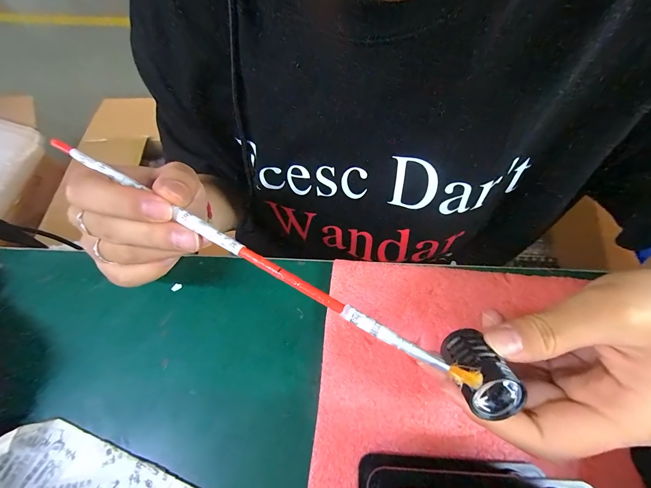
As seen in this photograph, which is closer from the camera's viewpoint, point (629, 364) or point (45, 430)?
point (629, 364)

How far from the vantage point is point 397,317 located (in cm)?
19.5

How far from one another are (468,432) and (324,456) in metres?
0.083

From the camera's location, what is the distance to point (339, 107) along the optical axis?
21.5 cm

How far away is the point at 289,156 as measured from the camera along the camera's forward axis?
0.238 metres

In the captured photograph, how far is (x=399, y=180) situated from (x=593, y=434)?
0.177 m

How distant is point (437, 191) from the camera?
0.707ft

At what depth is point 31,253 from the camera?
0.223m

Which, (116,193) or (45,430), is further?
(45,430)

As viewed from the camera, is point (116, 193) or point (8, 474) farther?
point (8, 474)

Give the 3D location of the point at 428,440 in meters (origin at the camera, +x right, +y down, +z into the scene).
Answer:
(0.059, 0.112, 0.163)

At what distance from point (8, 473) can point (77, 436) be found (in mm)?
35

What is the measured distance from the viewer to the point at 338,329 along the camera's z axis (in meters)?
0.189

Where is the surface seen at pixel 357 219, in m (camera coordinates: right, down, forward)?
(0.029, -0.022, 0.259)

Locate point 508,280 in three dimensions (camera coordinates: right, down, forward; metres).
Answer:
(0.133, 0.027, 0.209)

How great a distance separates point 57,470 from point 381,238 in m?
0.259

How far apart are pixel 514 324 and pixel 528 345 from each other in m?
0.010

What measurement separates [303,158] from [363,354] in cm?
15.7

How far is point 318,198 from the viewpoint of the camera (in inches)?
10.03

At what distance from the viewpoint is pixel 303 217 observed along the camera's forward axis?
0.903 ft

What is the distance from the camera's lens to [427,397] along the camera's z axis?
17.3cm
